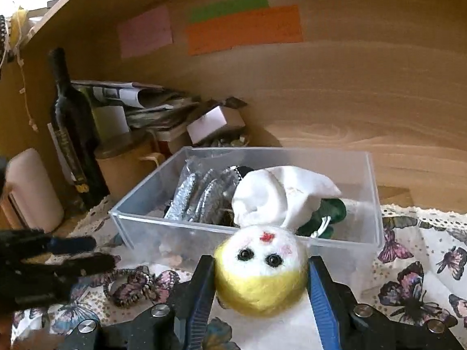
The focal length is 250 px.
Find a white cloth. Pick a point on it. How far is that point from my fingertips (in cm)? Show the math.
Where the fingertips would meet: pixel (261, 272), depth: about 12.9 cm
White cloth: pixel (283, 195), depth: about 23.1 cm
Forward = object depth - fingertip depth = 23.1 - 12.9 = 10.2 cm
Right of the fingertips: about 2.1 cm
Down from the fingertips: about -4.3 cm
Total distance = sqrt(forward^2 + right^2 + down^2) = sqrt(10.2^2 + 2.1^2 + (-4.3)^2) = 11.3 cm
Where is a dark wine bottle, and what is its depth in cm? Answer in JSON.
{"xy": [73, 122], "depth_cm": 28.8}
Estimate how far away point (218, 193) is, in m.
0.25
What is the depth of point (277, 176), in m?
0.25
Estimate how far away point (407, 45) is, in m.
0.27
